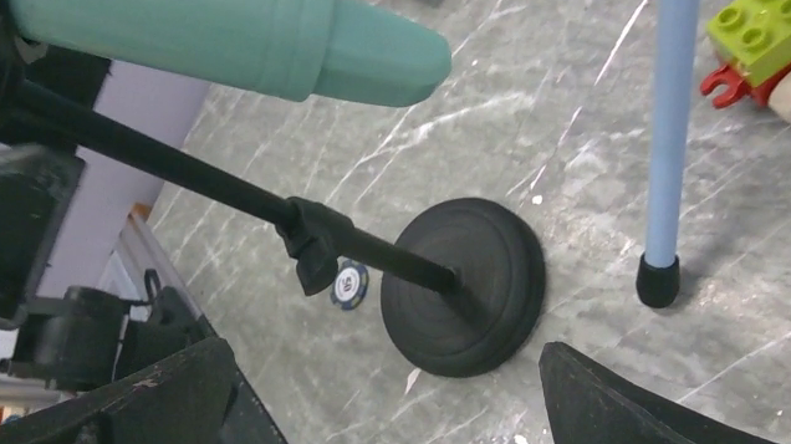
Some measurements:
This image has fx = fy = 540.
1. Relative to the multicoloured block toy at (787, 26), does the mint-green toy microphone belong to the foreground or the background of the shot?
the foreground
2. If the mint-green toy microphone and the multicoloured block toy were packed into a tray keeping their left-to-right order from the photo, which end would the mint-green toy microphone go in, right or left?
left
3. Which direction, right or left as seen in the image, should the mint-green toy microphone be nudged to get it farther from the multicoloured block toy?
left
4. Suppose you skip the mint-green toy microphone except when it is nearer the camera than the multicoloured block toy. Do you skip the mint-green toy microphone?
no
